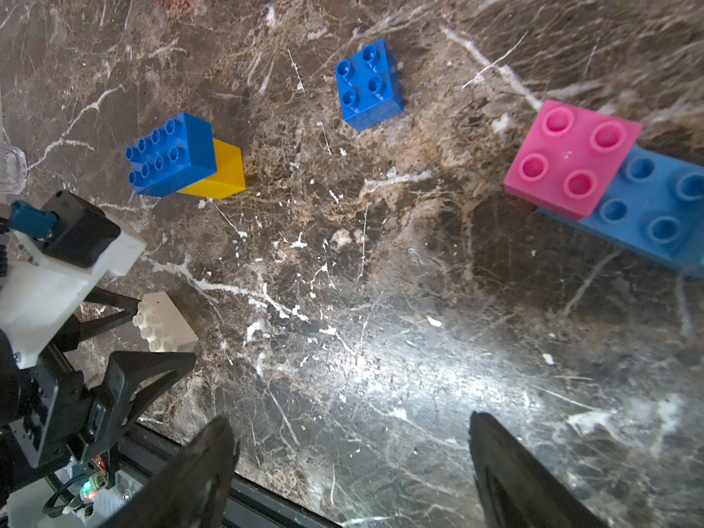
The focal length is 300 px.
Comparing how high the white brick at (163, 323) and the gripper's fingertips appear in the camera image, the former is higher.
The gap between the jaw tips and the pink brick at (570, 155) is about 119 mm.
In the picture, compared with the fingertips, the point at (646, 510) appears lower.
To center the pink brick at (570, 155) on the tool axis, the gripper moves 79 mm to the right and 72 mm up.
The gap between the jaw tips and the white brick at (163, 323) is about 245 mm.
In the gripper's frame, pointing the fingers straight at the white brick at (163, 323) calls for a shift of 173 mm to the left and 78 mm down.
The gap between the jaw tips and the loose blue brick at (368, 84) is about 155 mm.
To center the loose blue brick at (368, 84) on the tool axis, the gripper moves 7 mm to the right and 97 mm up.
